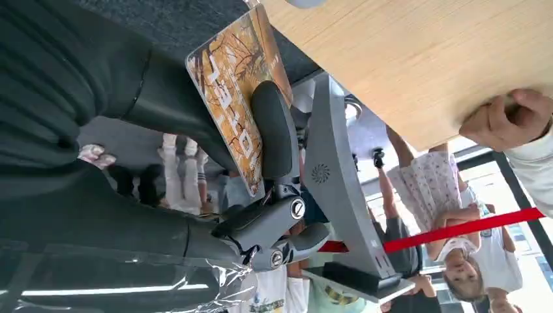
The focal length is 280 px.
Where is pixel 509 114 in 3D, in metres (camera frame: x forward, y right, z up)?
(0.435, 0.363, 0.069)

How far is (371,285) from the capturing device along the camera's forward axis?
1021mm

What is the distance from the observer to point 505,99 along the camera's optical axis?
40.4 centimetres

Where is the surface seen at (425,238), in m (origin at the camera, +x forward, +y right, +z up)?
(1.425, 0.756, -0.405)

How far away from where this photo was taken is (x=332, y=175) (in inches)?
50.52

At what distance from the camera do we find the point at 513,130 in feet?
1.32

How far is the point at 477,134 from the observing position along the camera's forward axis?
1.421ft

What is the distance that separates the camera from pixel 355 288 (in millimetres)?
1019

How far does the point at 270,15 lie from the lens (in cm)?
21.2

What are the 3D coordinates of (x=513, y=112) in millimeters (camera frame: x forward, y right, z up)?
(428, 363, 71)

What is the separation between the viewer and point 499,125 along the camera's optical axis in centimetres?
40.2

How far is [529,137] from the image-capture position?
0.41 m
